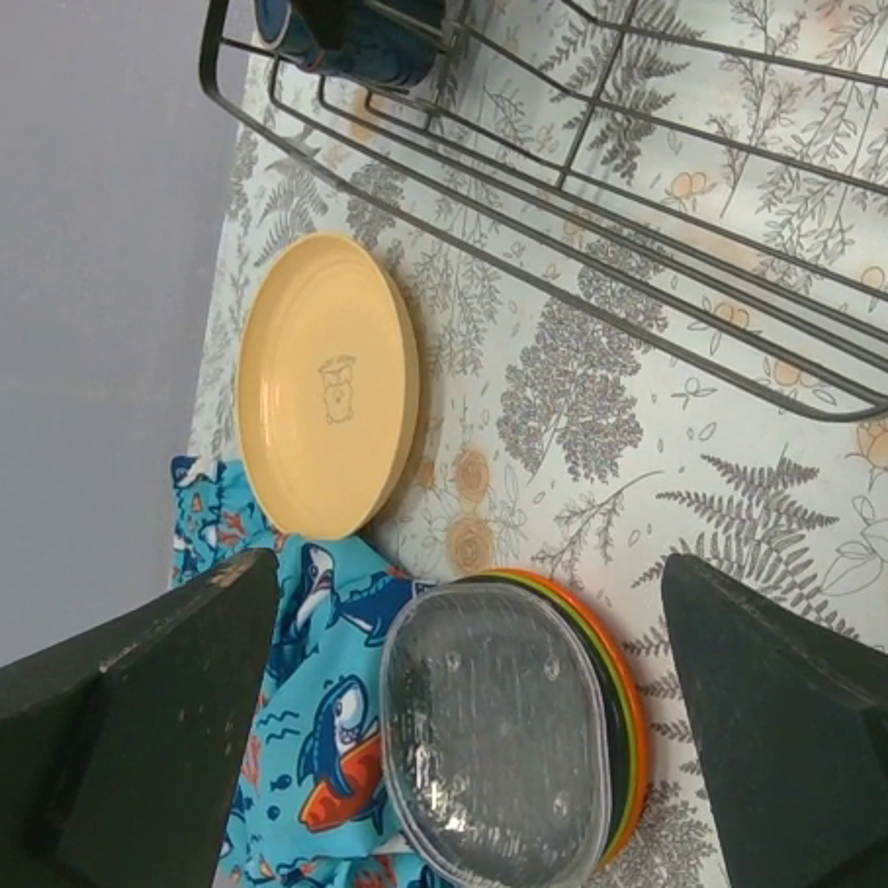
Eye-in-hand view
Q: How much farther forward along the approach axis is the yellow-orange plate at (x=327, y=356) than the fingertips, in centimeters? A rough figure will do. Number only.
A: 31
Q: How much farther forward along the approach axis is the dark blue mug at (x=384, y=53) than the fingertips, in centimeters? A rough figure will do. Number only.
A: 32
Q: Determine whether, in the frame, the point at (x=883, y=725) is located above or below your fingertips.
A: below
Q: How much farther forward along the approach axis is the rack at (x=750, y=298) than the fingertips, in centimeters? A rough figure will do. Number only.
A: 13
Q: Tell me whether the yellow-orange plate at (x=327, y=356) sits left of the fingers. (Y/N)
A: Y
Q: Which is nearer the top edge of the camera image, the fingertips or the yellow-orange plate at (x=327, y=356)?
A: the yellow-orange plate at (x=327, y=356)
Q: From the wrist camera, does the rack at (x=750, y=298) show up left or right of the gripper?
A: right
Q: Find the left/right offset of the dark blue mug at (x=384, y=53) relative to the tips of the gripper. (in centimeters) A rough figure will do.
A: 5 left
